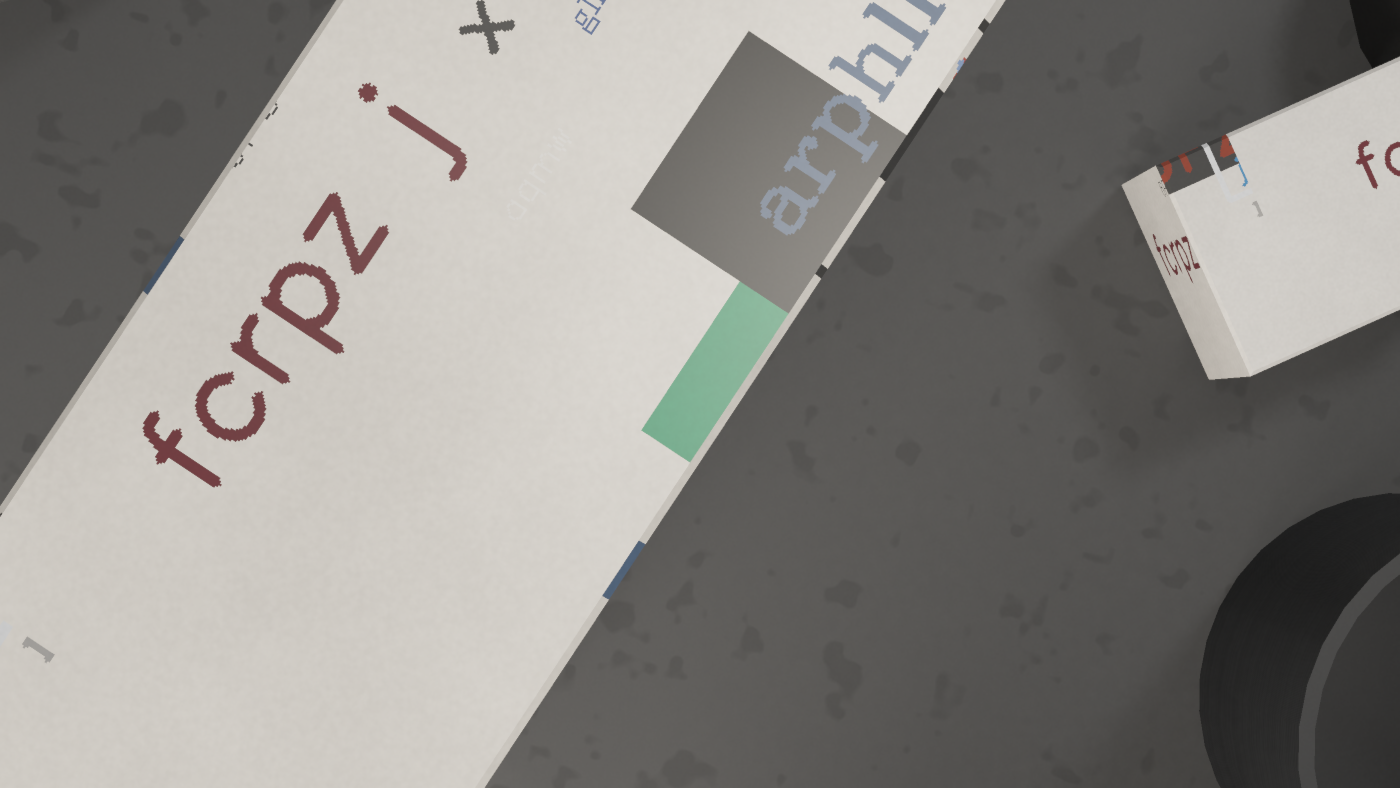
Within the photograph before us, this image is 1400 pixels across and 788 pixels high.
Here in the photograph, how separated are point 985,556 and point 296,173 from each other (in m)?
0.312

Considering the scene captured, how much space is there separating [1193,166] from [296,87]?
0.938ft

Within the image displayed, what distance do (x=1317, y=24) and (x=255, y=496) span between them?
1.165 ft

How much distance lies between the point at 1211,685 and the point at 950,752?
0.195 ft

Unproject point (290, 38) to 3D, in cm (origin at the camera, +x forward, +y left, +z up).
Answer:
(52.9, 9.2, 8.0)

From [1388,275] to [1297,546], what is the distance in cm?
6.2

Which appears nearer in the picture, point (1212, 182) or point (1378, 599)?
point (1212, 182)

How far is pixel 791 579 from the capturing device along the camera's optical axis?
1.729ft

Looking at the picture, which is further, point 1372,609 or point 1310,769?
point 1372,609

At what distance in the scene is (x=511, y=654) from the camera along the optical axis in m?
0.239

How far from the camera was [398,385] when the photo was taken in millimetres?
239

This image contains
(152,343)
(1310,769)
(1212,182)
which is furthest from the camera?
(1212,182)

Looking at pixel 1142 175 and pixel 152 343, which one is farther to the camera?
pixel 1142 175

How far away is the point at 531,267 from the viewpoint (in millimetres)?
239

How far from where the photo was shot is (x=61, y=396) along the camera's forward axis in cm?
52.8

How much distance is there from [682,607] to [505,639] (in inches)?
11.41

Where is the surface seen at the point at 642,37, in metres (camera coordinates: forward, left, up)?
(0.239, 0.006, 0.036)

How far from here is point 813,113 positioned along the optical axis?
0.785 ft

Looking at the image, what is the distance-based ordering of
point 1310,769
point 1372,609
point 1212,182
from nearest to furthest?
point 1310,769 → point 1212,182 → point 1372,609

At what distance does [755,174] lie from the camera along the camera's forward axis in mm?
239

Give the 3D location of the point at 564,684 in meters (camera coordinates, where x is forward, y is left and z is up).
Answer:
(0.527, 0.030, -0.065)

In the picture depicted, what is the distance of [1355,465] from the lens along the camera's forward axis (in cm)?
52.7

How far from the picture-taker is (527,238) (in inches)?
9.41
